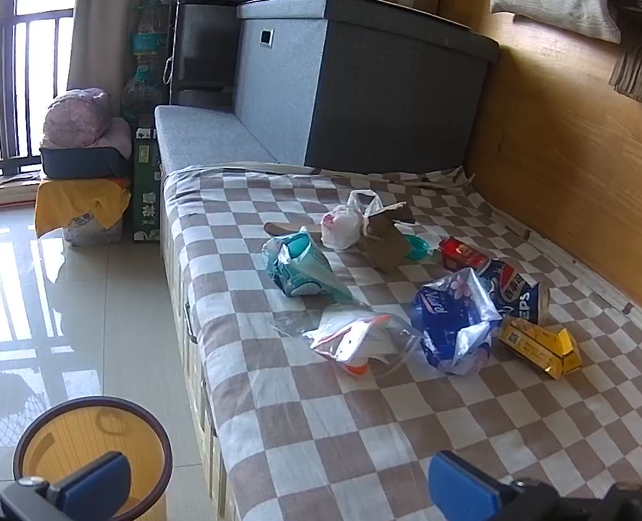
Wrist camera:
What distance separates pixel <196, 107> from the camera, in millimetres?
1377
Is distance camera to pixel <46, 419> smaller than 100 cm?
yes
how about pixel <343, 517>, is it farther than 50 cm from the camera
no
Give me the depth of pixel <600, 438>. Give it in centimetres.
37.3
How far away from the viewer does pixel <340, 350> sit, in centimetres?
36.6
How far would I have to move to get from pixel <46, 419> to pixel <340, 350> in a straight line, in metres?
0.528
